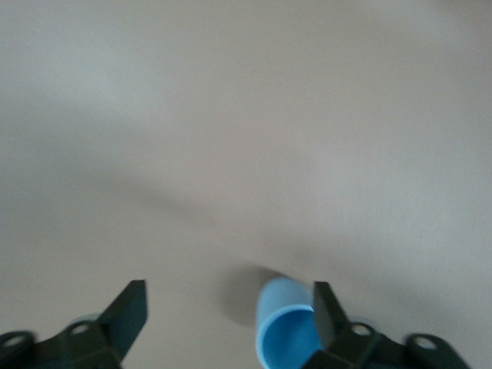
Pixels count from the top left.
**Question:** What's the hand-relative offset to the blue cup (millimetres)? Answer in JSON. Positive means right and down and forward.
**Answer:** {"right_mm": 58, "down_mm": 113, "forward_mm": 145}

